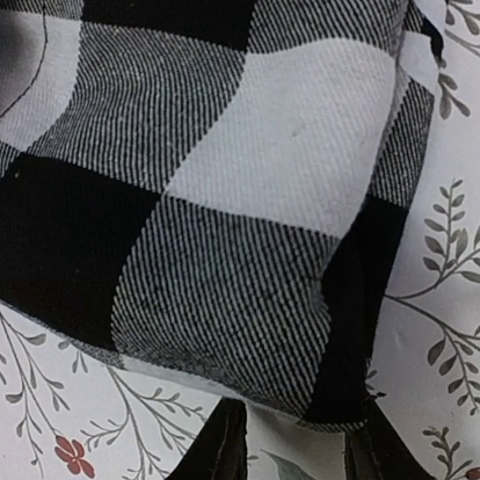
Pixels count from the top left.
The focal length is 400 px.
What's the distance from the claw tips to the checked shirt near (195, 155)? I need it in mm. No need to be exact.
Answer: 67
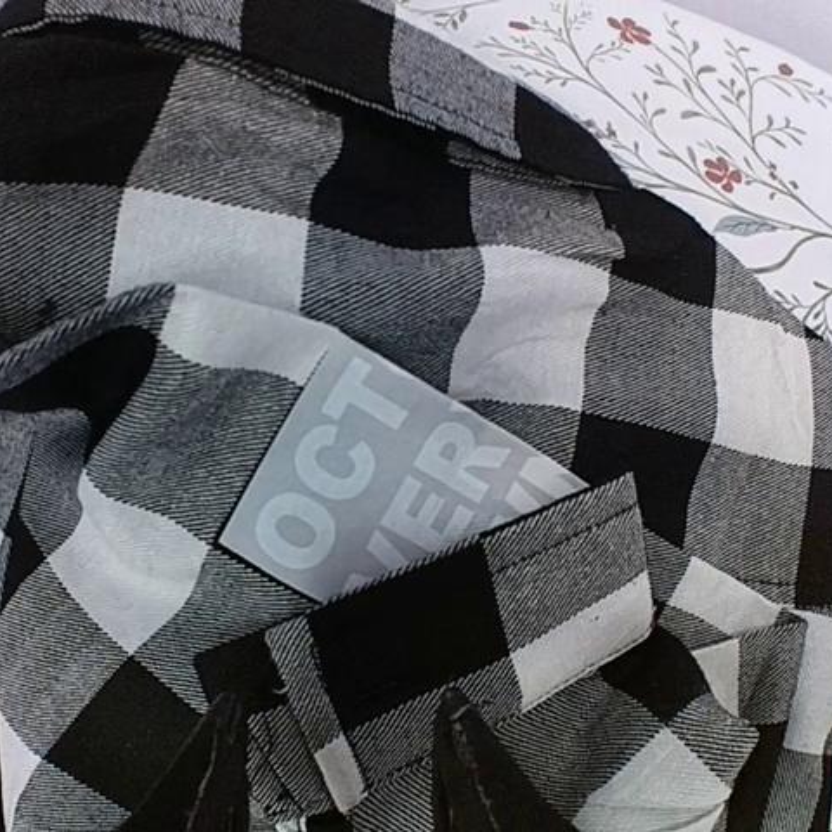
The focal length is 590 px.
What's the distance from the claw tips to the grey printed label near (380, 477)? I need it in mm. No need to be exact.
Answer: 47
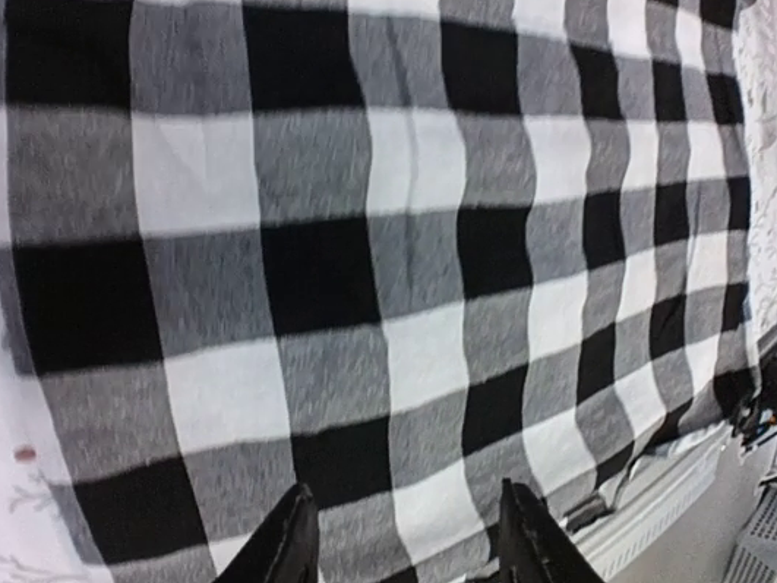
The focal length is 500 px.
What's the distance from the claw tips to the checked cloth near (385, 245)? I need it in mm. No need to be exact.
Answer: 105
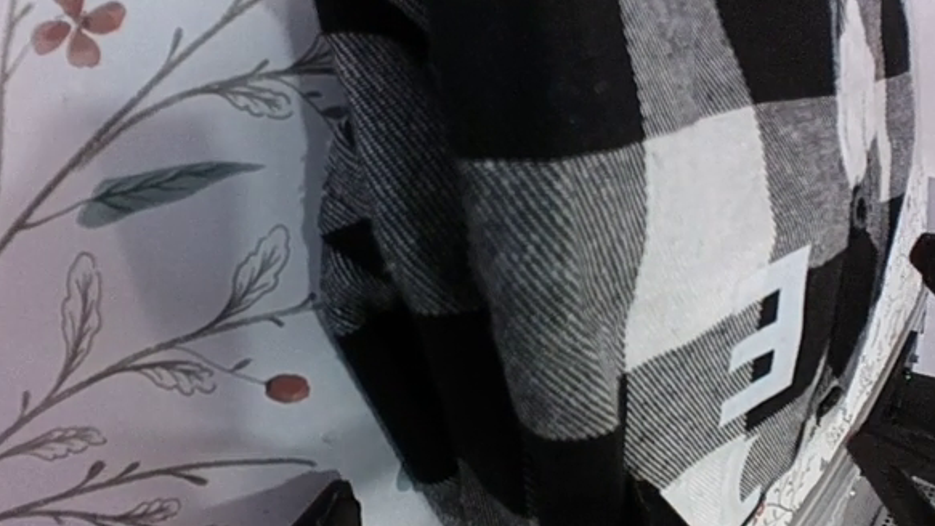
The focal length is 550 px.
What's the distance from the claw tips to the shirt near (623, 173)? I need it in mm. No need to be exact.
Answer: 67
